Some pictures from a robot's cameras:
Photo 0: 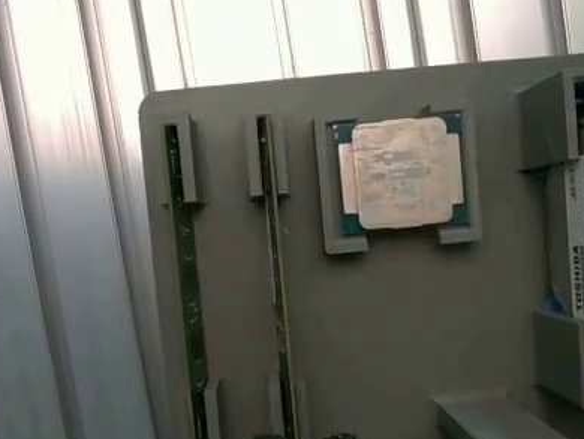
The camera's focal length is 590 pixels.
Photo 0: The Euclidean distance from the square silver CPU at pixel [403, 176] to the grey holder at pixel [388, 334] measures 6.8 centimeters.
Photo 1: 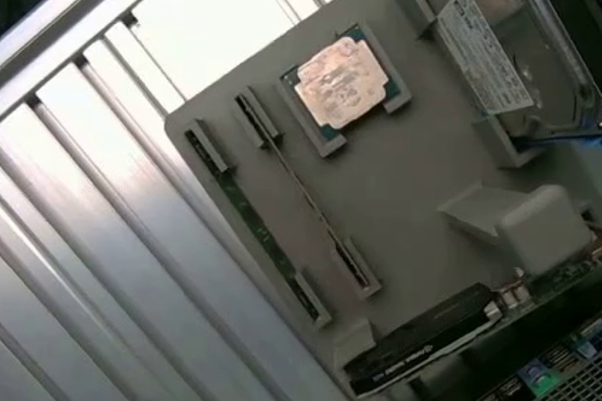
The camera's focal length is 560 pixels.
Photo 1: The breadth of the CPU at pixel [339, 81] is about 5.0 centimeters.
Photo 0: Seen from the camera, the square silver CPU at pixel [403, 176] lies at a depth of 23.7 centimeters.
